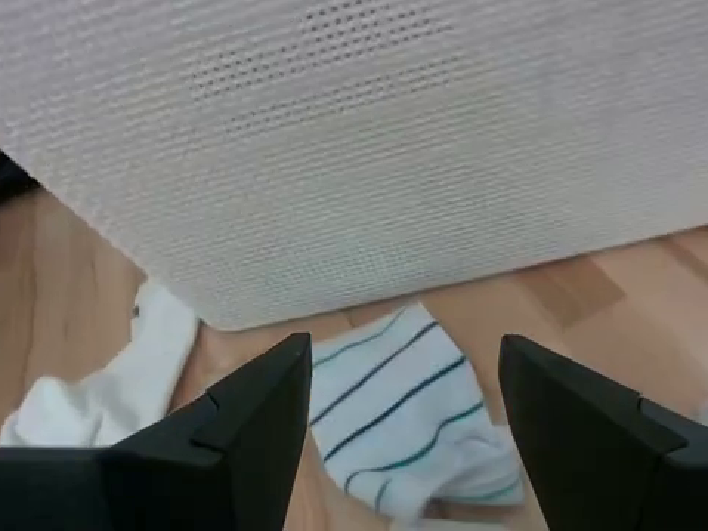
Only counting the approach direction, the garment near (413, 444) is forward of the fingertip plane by seven centimetres.
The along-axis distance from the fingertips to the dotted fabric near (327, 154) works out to nine centimetres.
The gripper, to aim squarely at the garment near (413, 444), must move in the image down.
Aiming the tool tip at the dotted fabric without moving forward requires two centimetres to the left and three centimetres up.
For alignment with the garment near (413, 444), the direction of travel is right.
